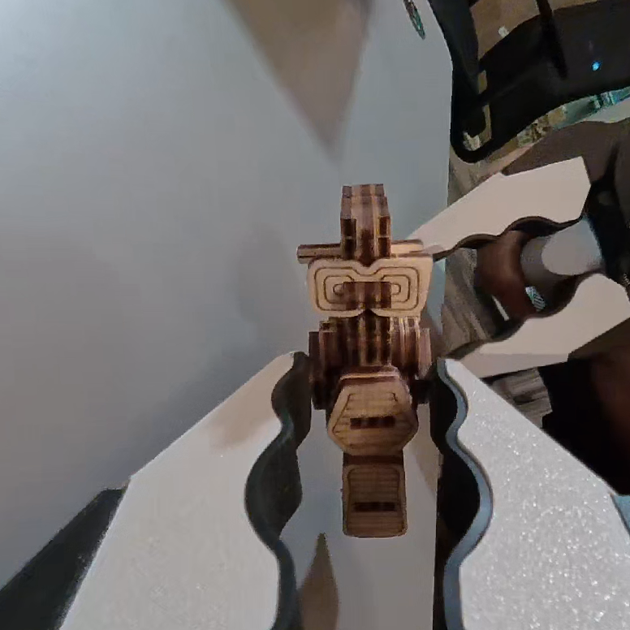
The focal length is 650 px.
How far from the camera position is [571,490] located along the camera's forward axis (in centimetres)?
8.8

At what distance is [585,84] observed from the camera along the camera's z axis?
1.73 m

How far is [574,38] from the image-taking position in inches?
74.06

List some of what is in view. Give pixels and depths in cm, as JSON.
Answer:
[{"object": "layered wooden model", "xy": [362, 299], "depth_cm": 13.1}]

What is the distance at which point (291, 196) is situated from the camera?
0.24 m

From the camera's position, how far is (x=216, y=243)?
0.19 metres
